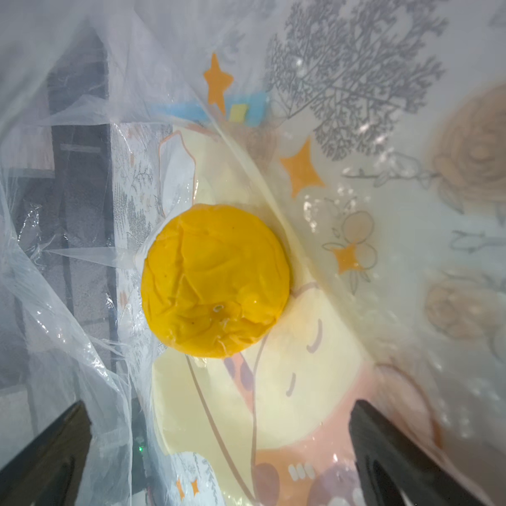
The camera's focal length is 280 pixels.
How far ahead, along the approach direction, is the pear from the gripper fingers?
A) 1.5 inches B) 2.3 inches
A) 1.5 inches
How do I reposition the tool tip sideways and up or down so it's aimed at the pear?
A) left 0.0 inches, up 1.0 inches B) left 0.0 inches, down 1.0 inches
A) left 0.0 inches, up 1.0 inches
